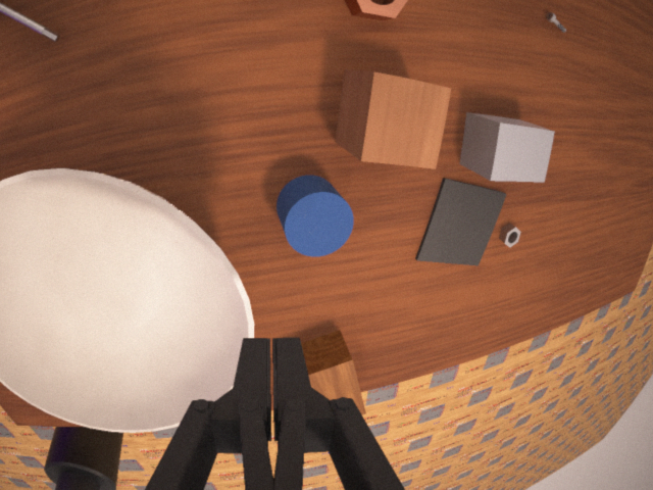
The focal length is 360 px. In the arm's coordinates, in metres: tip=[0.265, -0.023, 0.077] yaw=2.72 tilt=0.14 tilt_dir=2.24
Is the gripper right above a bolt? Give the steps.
Bolt: pixel (553, 19)
Where the gripper would land: (250, 242)
Error right in the picture ≈ 0.213 m
Error up in the picture ≈ 0.167 m
Picture right, in the arm's axes = (cos(yaw), sin(yaw)) = (cos(2.72), sin(2.72)) = (-0.912, 0.409)
Picture up, in the arm's axes = (-sin(yaw), cos(yaw)) = (-0.409, -0.912)
Move = error right * picture right + error up * picture up = 0.213 * (-0.912, 0.409) + 0.167 * (-0.409, -0.912) = (-0.263, -0.065) m
New position = tip + move = (0.265, -0.023) + (-0.263, -0.065) = (0.002, -0.088) m
Length of the move = sqrt((-0.263)^2 + (-0.065)^2) = 0.271 m
Lined up (within 0.02 m)? 0.271 >= 0.02, so no
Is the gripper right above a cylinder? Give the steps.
Cylinder: pixel (314, 215)
Where the gripper would land: (250, 242)
Error right in the picture ≈ 0.033 m
Error up in the picture ≈ 0.029 m
Picture right, in the arm's axes = (cos(yaw), sin(yaw)) = (cos(2.72), sin(2.72)) = (-0.912, 0.409)
Picture up, in the arm's axes = (-sin(yaw), cos(yaw)) = (-0.409, -0.912)
Move = error right * picture right + error up * picture up = 0.033 * (-0.912, 0.409) + 0.029 * (-0.409, -0.912) = (-0.042, -0.013) m
New position = tip + move = (0.265, -0.023) + (-0.042, -0.013) = (0.223, -0.036) m
Length of the move = sqrt((-0.042)^2 + (-0.013)^2) = 0.044 m
Lined up (within 0.02 m)? 0.044 >= 0.02, so no
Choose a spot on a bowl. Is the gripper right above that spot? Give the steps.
Bowl: pixel (96, 299)
Where the gripper would land: (250, 242)
Error right in the picture ≈ -0.108 m
Error up in the picture ≈ -0.034 m
Picture right, in the arm's axes = (cos(yaw), sin(yaw)) = (cos(2.72), sin(2.72)) = (-0.912, 0.409)
Picture up, in the arm's axes = (-sin(yaw), cos(yaw)) = (-0.409, -0.912)
Move = error right * picture right + error up * picture up = -0.108 * (-0.912, 0.409) + (-0.034) * (-0.409, -0.912) = (0.112, -0.013) m
New position = tip + move = (0.265, -0.023) + (0.112, -0.013) = (0.377, -0.036) m
Length of the move = sqrt(0.112^2 + (-0.013)^2) = 0.113 m
Lined up (within 0.02 m)? 0.113 >= 0.02, so no
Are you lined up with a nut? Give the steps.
Nut: pixel (512, 235)
Where the gripper would land: (250, 242)
Error right in the picture ≈ 0.211 m
Error up in the picture ≈ -0.007 m
Picture right, in the arm's axes = (cos(yaw), sin(yaw)) = (cos(2.72), sin(2.72)) = (-0.912, 0.409)
Picture up, in the arm's axes = (-sin(yaw), cos(yaw)) = (-0.409, -0.912)
Move = error right * picture right + error up * picture up = 0.211 * (-0.912, 0.409) + (-0.007) * (-0.409, -0.912) = (-0.190, 0.093) m
New position = tip + move = (0.265, -0.023) + (-0.190, 0.093) = (0.075, 0.070) m
Length of the move = sqrt((-0.190)^2 + 0.093^2) = 0.212 m
Lined up (within 0.02 m)? 0.212 >= 0.02, so no
